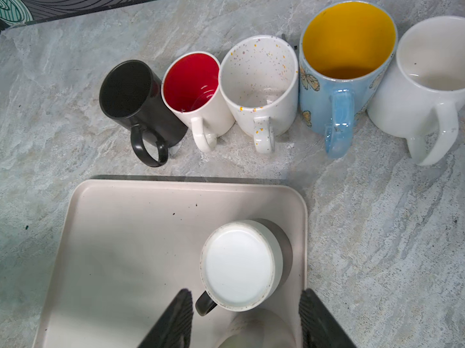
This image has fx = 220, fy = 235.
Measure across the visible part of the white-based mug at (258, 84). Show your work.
True size ≈ 12.8 cm
Opposite edges: (258, 35), (258, 152)
Apparent size = 152 - 35 = 117 px
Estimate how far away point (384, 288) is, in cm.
24.5
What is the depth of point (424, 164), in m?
0.24
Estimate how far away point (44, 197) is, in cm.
39.2
